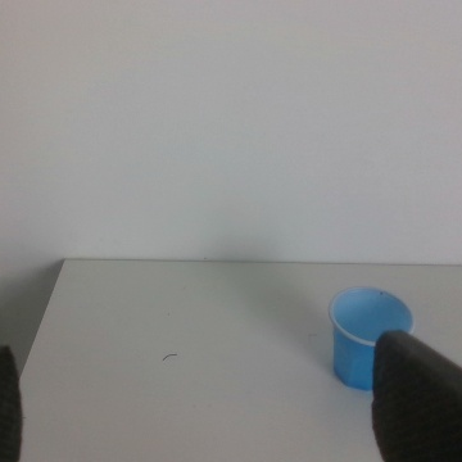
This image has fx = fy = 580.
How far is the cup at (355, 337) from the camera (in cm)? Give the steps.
Actual span ≈ 8.5 cm
Endpoints: (334, 368), (388, 293)
Apparent span = √((388 − 334)² + (368 − 293)²) = 92 px
Distance from the camera = focal length × actual span ÷ apparent span = 580 × 8.5 ÷ 92 = 53.6 cm
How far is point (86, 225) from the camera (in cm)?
68.4
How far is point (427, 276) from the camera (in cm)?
66.1
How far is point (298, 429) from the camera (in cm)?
50.4
